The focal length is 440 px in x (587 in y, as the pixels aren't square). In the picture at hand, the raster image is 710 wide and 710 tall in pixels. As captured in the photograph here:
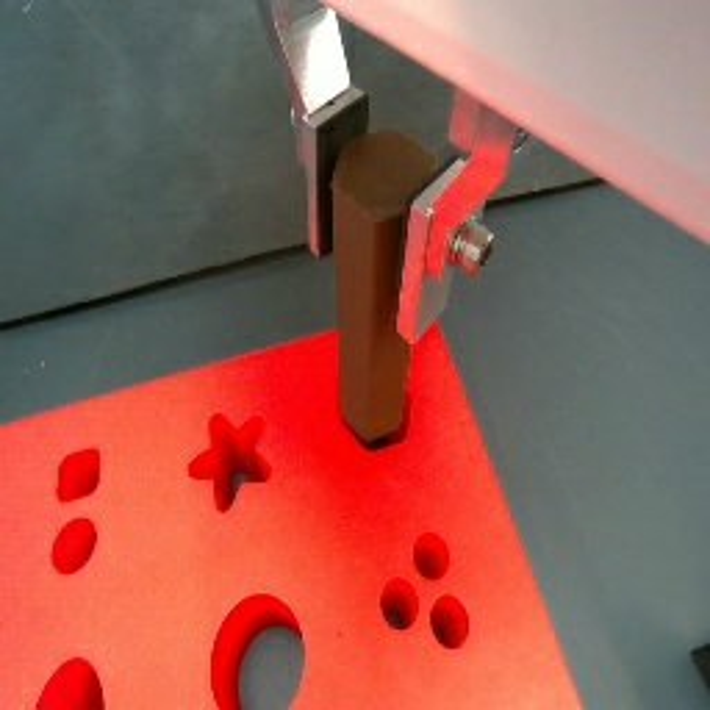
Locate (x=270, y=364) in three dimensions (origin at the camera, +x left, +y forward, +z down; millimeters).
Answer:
(39, 223, 3)

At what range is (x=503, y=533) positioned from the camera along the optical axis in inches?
7.29

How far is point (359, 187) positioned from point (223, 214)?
0.674 feet

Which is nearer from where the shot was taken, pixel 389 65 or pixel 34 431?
pixel 34 431

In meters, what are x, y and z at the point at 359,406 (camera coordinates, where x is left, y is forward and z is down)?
(-0.005, 0.181, 0.015)

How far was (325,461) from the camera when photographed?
0.656 ft

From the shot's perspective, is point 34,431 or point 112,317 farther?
point 112,317

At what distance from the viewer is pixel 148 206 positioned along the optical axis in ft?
0.971

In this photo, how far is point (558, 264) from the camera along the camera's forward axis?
1.056 feet

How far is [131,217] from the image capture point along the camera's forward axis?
0.968 feet

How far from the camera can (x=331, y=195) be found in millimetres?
140

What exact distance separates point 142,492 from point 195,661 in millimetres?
61

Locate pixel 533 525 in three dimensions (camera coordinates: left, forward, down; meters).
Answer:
(-0.103, 0.237, 0.069)

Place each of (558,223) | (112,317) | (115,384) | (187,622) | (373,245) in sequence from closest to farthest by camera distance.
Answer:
(373,245) → (187,622) → (115,384) → (112,317) → (558,223)

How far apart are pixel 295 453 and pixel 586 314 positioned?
223 mm

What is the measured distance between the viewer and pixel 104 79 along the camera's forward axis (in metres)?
0.278

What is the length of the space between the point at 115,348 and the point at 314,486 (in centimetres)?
17.6

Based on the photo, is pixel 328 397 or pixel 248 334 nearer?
pixel 328 397

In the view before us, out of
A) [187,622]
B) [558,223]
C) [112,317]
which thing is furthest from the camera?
[558,223]

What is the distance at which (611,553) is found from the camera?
0.230 metres

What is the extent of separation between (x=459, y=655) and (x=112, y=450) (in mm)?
166

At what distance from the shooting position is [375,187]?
4.95 inches

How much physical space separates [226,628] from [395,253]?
0.132m
